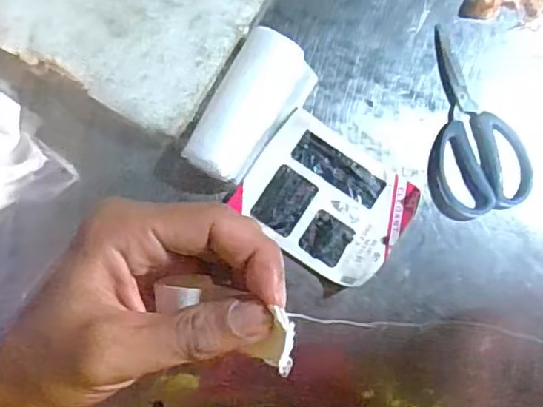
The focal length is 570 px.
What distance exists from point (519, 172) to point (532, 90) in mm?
91

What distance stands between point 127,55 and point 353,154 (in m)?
0.224

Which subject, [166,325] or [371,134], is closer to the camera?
[166,325]

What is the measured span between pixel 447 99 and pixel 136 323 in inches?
16.80

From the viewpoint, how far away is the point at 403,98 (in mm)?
548

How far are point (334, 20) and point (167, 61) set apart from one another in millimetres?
164

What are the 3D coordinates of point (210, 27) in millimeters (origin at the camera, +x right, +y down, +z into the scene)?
(-53, -161, 547)

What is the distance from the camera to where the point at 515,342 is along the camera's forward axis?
534 mm

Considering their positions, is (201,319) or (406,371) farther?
(406,371)

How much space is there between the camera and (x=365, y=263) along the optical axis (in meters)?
0.535

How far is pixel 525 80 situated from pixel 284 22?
0.823 feet

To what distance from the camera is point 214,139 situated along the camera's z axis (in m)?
0.538

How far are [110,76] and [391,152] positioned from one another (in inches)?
10.45

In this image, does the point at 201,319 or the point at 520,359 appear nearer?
the point at 201,319

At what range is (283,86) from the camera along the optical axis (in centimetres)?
54.7

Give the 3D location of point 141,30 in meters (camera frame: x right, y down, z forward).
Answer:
(-0.116, -0.157, 0.551)

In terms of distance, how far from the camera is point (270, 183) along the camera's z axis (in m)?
0.544

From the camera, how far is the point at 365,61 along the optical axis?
1.810ft

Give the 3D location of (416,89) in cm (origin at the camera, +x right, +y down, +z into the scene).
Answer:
(14.2, -11.1, 55.1)

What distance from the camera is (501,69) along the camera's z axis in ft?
1.857

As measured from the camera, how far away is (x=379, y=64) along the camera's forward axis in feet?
1.801
